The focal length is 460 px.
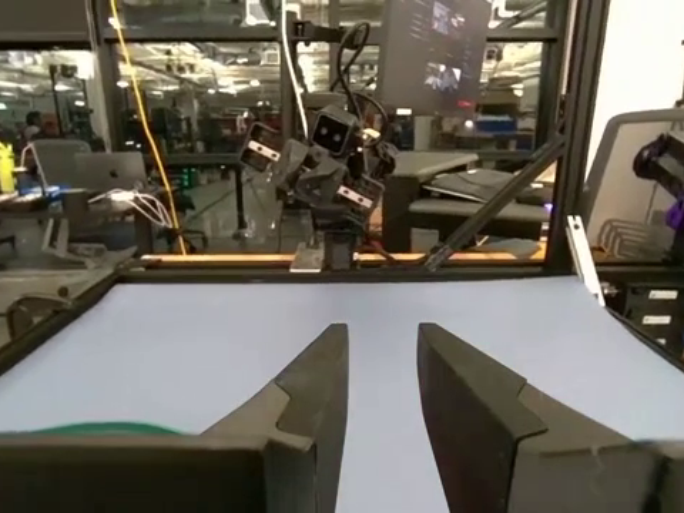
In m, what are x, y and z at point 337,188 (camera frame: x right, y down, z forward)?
(-0.006, -0.083, 0.570)

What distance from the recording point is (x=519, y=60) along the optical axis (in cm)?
360.6

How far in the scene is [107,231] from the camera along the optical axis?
8.021ft

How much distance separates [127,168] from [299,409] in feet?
7.278

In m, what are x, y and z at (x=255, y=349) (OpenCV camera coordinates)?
(-0.099, 0.107, 0.526)

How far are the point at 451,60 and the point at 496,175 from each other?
335mm

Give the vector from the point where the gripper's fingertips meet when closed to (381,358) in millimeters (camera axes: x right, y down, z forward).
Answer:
(34, 92, 398)

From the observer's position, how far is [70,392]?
0.437m

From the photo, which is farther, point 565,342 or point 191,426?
point 565,342

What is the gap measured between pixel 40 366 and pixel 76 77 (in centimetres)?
317.0

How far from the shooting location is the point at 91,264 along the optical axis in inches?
101.20

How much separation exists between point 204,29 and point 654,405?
3430 millimetres

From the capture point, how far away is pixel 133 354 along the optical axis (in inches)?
20.23

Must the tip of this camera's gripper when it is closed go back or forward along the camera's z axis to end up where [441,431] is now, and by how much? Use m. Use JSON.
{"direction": "back", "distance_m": 0.023}

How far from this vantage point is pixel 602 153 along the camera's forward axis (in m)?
1.335

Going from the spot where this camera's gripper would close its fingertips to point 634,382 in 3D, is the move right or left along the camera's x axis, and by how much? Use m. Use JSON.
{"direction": "right", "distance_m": 0.285}

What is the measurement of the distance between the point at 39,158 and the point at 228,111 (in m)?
1.519

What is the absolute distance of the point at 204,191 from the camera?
3.413 m

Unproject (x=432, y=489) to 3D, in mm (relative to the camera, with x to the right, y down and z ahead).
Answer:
(64, 164, 322)

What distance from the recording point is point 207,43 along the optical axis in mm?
3213

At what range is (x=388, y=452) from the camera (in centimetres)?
35.7

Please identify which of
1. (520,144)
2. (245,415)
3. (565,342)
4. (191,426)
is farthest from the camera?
(520,144)

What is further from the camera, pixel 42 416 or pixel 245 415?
pixel 42 416

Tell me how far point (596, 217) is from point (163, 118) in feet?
9.629

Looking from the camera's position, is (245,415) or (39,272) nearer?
(245,415)

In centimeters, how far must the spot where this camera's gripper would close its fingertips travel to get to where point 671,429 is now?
41.1

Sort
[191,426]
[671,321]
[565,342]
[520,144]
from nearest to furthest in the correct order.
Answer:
[191,426] → [565,342] → [671,321] → [520,144]
